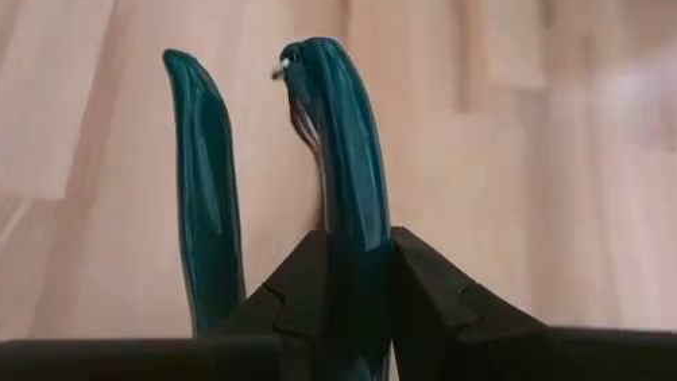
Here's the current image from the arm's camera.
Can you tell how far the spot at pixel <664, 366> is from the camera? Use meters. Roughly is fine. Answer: 0.04 m
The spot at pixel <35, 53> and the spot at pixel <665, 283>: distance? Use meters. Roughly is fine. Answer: 0.38 m
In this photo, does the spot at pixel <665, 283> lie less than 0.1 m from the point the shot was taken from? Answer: no
